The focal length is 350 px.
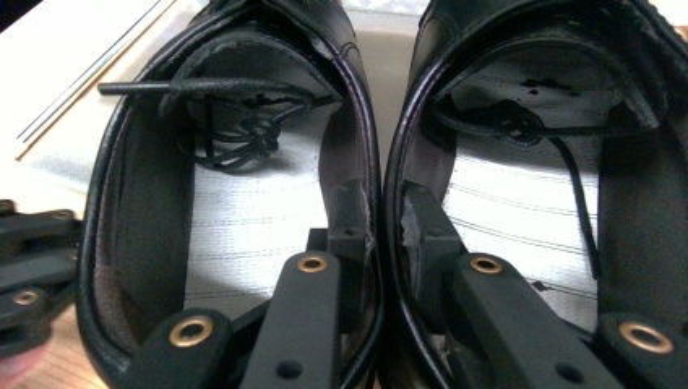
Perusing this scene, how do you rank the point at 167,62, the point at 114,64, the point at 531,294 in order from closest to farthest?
the point at 531,294 < the point at 167,62 < the point at 114,64

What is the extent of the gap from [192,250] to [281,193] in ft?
0.211

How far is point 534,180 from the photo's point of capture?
213mm

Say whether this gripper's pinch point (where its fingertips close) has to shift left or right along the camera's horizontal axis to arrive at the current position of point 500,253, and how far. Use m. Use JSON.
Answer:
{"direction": "right", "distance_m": 0.077}

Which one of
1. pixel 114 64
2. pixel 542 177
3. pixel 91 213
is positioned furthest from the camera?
pixel 114 64

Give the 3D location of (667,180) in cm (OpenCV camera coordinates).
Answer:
(14.0, -0.6, 15.1)

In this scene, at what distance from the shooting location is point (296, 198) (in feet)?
0.740

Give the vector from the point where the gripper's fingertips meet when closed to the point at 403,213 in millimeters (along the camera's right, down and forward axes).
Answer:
(8, -1, -15)

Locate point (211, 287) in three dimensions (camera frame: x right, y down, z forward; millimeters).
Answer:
(-75, 54, 202)

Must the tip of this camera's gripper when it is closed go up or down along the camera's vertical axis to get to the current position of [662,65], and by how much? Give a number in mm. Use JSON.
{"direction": "up", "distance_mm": 51}

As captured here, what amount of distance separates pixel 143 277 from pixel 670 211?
8.73 inches

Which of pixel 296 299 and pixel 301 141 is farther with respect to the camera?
pixel 301 141

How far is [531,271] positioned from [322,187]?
128 mm

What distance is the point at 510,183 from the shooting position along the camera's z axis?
21.5 centimetres

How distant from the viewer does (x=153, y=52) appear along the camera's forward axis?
334mm

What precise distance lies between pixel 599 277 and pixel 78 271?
0.222 m

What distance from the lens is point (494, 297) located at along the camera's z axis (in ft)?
0.203

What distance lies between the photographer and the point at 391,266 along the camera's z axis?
3.45 inches

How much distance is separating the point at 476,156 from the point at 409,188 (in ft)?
0.446

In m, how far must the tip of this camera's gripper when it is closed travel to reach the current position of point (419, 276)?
0.035

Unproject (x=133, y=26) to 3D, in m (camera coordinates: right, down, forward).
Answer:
(-0.217, -0.173, 0.362)

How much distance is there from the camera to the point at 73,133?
28.8 cm

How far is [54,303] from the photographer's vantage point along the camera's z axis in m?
0.124

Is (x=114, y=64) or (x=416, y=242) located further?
(x=114, y=64)

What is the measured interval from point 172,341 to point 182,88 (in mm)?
126

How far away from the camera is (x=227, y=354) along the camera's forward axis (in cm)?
5.7

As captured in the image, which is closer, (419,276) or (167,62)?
(419,276)
